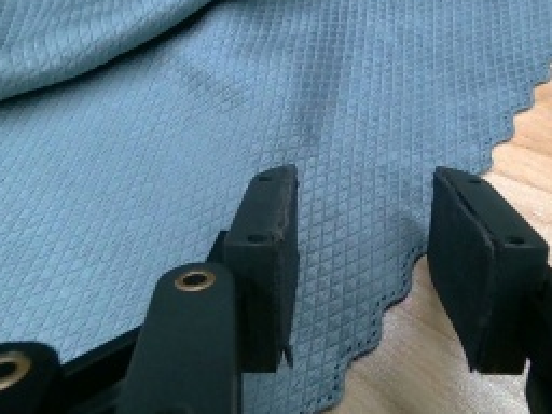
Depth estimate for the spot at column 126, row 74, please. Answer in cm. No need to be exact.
Approximately 13 cm.
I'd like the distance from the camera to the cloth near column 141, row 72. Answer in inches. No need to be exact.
Approximately 5 in.
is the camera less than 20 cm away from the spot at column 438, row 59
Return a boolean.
True
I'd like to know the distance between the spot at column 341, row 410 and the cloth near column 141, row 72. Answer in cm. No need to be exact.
Approximately 10 cm.
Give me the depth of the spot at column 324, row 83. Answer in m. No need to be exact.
Approximately 0.12 m.
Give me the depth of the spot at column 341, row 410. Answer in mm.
Approximately 94 mm.
